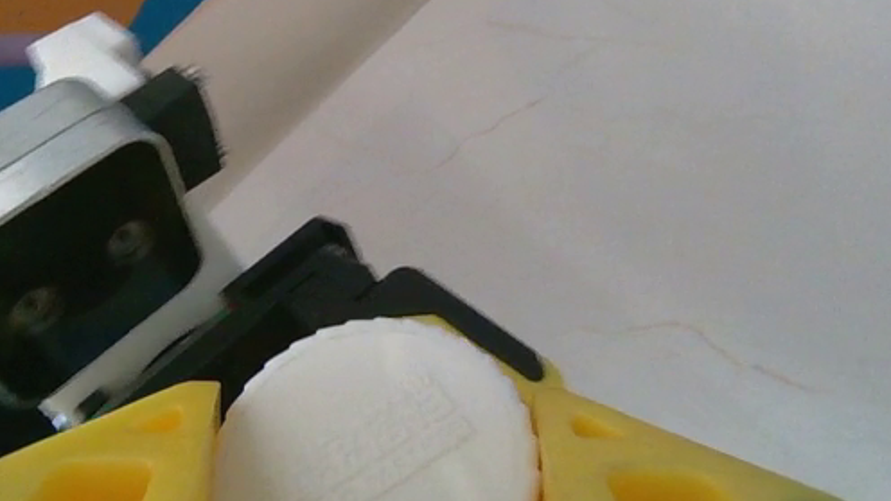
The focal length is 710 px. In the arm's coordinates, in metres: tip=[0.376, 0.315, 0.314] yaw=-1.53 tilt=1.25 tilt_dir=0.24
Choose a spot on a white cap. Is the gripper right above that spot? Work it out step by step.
White cap: at (376, 469)
Spot straight below the gripper: (380, 426)
Error right in the image: about 0.005 m
Error up in the image: about -0.008 m
Image right, in the arm's axes = (cos(yaw), sin(yaw)) = (cos(-1.53), sin(-1.53)) = (0.041, -0.999)
Image up, in the arm's axes = (-sin(yaw), cos(yaw)) = (0.999, 0.041)
Move = error right * image right + error up * image up = 0.005 * (0.041, -0.999) + (-0.008) * (0.999, 0.041) = (-0.008, -0.005) m
New position = tip + move = (0.376, 0.315) + (-0.008, -0.005) = (0.368, 0.310) m
Distance to move = sqrt((-0.008)^2 + (-0.005)^2) = 0.009 m
Lined up (within 0.02 m)? 0.009 < 0.02, so yes
